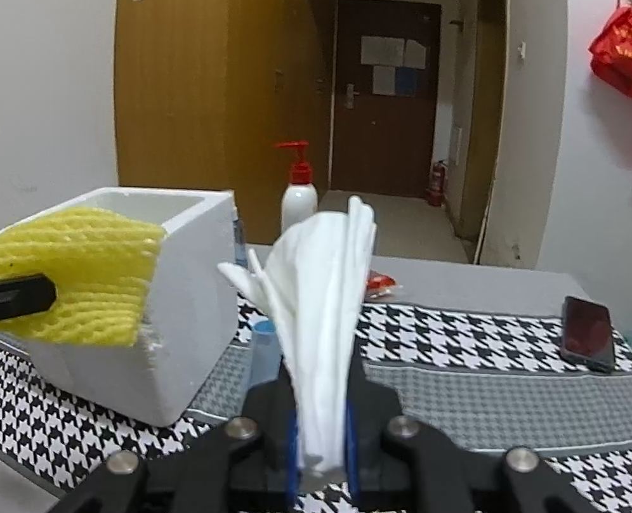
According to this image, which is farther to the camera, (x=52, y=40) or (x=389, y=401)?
(x=52, y=40)

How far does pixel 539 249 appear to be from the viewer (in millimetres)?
1320

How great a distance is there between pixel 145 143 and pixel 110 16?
64.7 cm

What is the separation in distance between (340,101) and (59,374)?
12.690 ft

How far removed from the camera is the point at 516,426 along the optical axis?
0.298m

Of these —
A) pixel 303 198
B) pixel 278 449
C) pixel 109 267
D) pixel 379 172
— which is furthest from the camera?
pixel 379 172

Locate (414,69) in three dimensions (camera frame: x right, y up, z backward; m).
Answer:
(0.979, 1.861, -3.464)

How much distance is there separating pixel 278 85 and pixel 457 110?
190.3 centimetres

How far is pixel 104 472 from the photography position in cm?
6.2

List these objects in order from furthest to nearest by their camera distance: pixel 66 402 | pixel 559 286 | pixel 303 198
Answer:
1. pixel 559 286
2. pixel 303 198
3. pixel 66 402

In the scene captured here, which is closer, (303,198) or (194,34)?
(303,198)

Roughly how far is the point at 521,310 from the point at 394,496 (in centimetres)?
50.3

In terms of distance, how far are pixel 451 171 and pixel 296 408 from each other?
366.1cm

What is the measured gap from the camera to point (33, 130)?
3.608 feet

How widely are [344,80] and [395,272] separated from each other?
3.555 metres

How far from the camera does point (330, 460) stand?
8.7cm

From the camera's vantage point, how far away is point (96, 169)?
150.2cm

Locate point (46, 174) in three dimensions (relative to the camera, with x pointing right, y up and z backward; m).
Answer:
(-1.037, 0.314, -1.209)

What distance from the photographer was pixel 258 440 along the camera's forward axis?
0.077 m

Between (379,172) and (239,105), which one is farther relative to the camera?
(379,172)

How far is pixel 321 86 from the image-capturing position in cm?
317.7

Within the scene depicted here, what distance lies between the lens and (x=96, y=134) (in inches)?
57.38

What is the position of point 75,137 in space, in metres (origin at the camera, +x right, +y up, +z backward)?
(-0.998, 0.490, -1.330)
